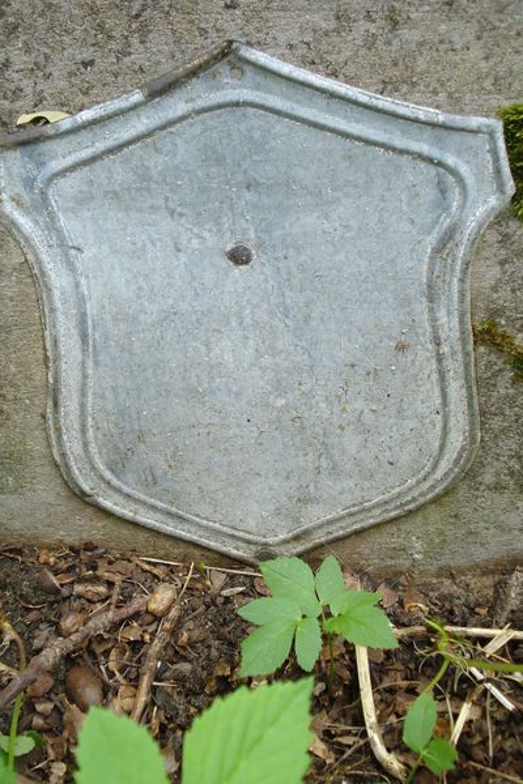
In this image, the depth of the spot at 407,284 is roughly 48.4 cm.
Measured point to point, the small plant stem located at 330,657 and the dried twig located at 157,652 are 8.6 cm apart.
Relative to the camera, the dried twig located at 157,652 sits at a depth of 52.5 cm.
